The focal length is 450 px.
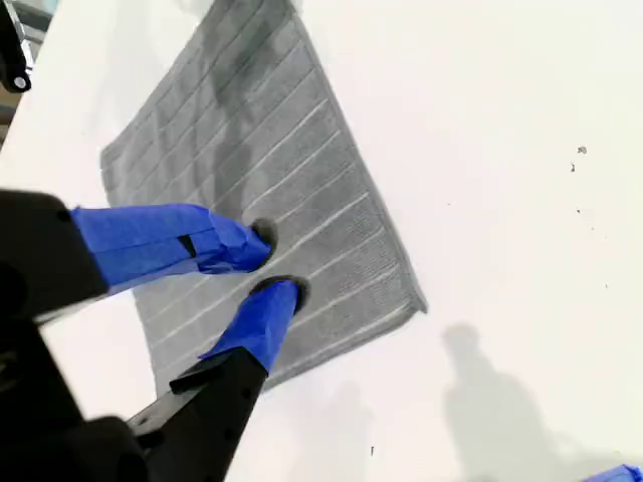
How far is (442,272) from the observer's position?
0.261m

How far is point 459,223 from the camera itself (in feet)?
0.836

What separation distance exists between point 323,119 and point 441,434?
0.701 ft

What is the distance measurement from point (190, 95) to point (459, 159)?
27.5 centimetres

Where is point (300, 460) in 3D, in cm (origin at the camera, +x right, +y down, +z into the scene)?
(-1.7, 15.6, 32.2)

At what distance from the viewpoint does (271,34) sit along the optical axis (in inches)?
13.94

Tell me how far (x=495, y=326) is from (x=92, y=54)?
0.571 meters

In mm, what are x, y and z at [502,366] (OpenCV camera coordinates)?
(93, 66, 238)

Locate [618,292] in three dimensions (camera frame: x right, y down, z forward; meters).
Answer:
(0.133, 0.024, 0.207)

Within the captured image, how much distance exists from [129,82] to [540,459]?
51.2 cm

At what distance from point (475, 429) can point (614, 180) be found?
0.471ft

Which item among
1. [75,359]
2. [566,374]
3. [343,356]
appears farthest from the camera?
[75,359]

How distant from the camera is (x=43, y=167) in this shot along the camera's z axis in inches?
26.12

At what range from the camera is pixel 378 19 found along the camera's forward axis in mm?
296

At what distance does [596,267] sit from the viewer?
213 millimetres

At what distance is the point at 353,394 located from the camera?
296 mm

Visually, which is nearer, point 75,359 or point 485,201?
point 485,201

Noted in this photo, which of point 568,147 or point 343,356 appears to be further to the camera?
point 343,356

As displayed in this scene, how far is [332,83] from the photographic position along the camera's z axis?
1.043ft

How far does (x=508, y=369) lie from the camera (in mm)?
236

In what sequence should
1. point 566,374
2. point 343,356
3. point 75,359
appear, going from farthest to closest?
point 75,359, point 343,356, point 566,374

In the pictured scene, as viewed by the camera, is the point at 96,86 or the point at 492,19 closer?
the point at 492,19

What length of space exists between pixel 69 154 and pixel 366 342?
20.22 inches
